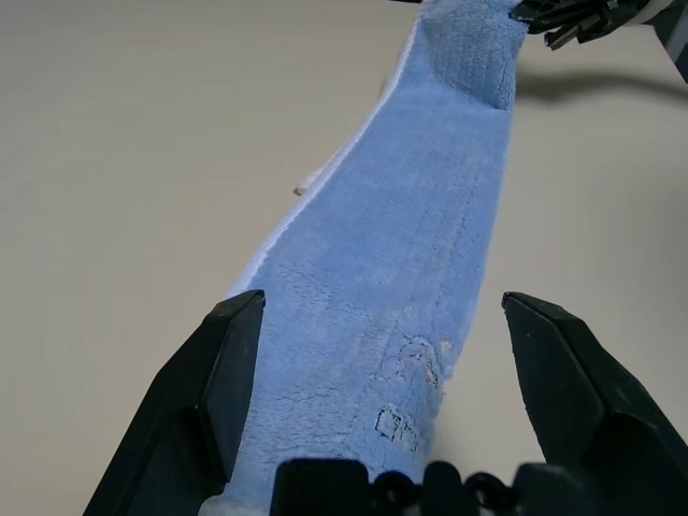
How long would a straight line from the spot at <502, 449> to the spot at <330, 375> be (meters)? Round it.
It comes to 0.07 m.
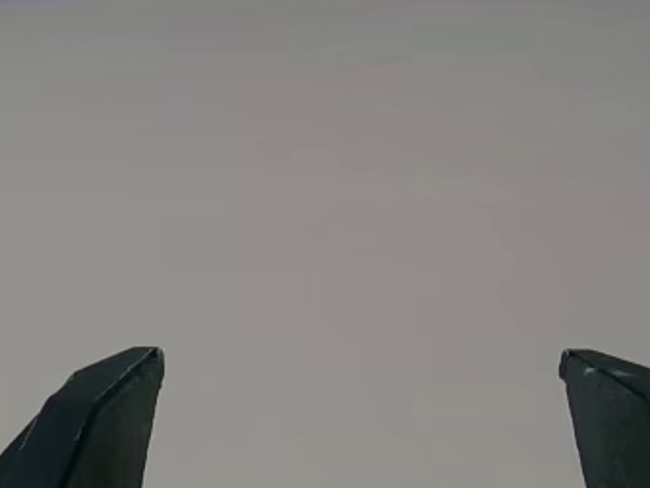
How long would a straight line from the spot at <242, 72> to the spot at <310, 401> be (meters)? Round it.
It comes to 0.39 m.
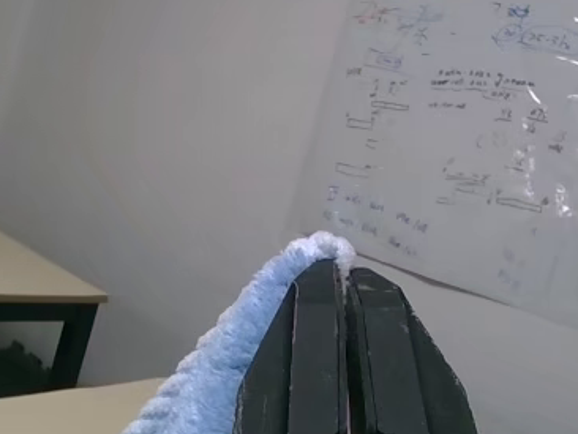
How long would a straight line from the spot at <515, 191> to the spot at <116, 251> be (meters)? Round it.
It comes to 1.16 m.
